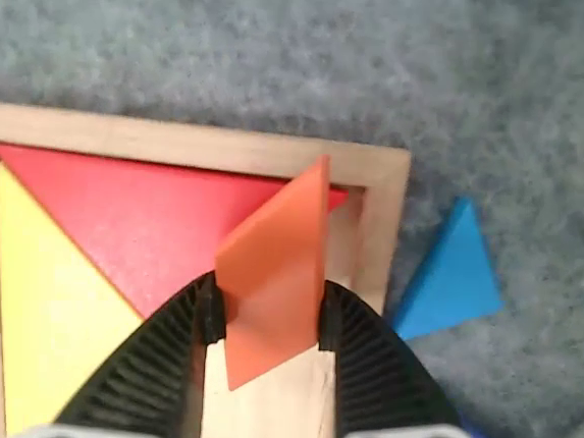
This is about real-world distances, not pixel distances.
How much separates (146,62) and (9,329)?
0.300 ft

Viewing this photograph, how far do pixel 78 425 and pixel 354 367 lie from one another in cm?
5.1

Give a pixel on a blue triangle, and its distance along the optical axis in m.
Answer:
(452, 274), 0.135 m

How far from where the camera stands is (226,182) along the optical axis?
12.8cm

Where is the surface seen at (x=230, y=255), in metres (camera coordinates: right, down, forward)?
(-0.015, 0.009, 0.115)

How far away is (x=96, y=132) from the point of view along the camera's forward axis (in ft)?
0.412

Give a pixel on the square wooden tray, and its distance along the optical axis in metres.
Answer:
(162, 139), 0.125 metres

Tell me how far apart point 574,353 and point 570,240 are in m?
0.038

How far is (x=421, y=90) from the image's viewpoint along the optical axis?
0.131 meters

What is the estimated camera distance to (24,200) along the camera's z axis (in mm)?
132

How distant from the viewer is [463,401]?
6.05 inches

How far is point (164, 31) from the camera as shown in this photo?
0.129m

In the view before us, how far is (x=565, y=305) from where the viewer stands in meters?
0.144

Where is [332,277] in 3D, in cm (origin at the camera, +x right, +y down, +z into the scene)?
(1.2, 1.7, 13.6)

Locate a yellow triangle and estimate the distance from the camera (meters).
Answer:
(40,300), 0.139 meters

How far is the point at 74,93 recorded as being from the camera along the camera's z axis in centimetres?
13.4

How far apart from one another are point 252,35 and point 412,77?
4.7cm

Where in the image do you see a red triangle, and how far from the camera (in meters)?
[152,214], 0.130 meters
